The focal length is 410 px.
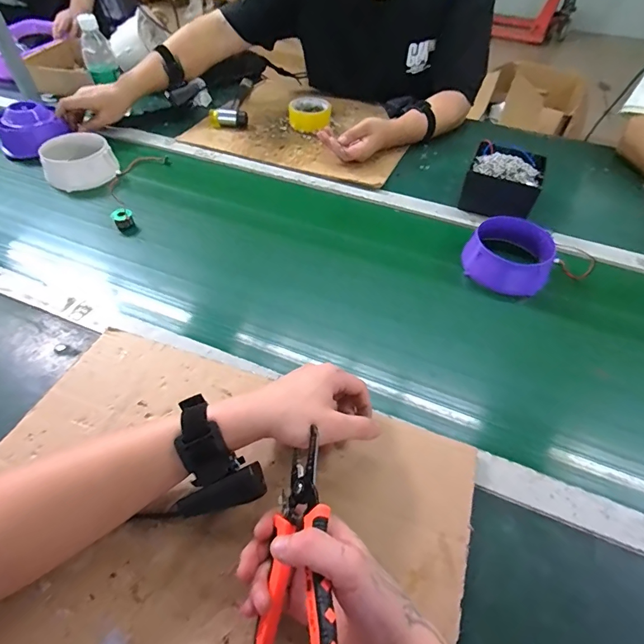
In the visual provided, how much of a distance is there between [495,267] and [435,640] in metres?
0.466

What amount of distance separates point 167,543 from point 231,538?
5.4 centimetres

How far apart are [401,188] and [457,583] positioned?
25.15 inches

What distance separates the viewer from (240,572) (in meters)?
0.299

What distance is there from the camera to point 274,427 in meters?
0.343

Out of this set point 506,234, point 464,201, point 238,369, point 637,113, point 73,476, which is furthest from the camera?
point 637,113

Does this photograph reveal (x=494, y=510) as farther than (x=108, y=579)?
Yes

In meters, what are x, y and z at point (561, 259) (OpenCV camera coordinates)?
(0.366, -0.095, 0.621)

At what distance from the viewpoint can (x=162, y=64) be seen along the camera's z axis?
874 mm

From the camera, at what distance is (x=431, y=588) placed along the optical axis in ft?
1.098

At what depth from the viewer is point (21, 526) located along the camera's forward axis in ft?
0.966

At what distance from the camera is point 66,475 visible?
0.308 m

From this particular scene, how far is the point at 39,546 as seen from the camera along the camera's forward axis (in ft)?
0.987

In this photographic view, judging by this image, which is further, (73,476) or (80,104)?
(80,104)

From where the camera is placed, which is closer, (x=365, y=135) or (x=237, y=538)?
(x=237, y=538)

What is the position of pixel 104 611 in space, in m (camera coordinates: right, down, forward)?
(-0.172, 0.228, 0.321)

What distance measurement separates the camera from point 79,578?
1.098 ft

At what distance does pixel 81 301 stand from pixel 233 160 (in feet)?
1.413

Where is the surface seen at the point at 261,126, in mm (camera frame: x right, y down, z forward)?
(-135, -439, 911)

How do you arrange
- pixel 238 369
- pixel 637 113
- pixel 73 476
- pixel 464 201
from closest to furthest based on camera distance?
pixel 73 476 → pixel 238 369 → pixel 464 201 → pixel 637 113

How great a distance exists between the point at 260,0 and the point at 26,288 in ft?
2.591

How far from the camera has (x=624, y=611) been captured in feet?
1.104

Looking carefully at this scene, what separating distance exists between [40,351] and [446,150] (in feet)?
2.684
